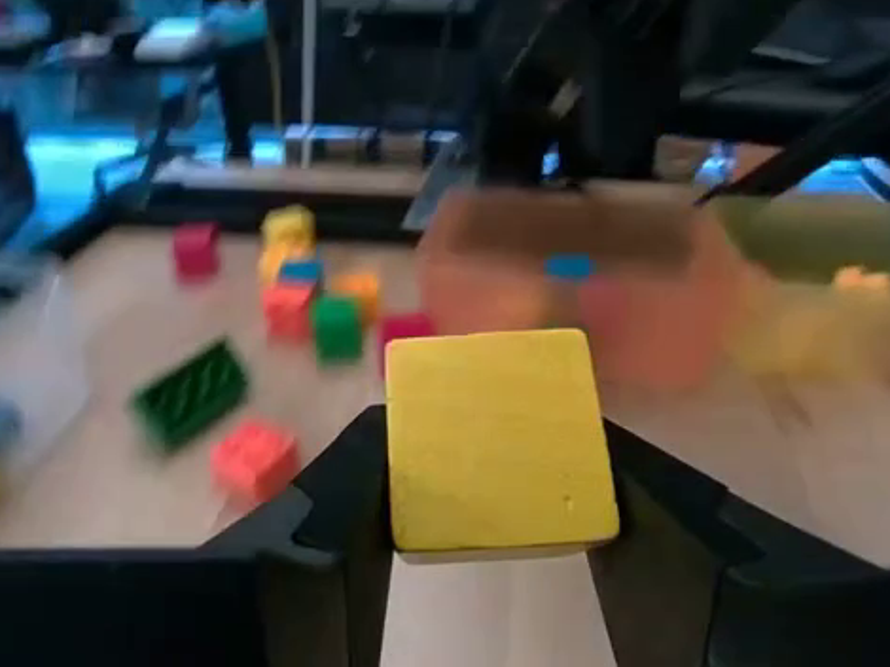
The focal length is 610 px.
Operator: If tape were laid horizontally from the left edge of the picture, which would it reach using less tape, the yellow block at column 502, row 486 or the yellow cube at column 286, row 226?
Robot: The yellow cube
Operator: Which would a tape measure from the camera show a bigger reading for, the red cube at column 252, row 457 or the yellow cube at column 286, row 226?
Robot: The yellow cube
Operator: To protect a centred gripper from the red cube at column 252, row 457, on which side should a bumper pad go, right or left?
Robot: Left
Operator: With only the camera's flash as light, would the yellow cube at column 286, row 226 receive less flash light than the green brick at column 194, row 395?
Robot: Yes
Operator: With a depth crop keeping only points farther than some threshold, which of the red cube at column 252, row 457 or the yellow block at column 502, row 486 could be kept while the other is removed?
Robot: The red cube
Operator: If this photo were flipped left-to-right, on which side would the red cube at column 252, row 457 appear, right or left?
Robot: Right
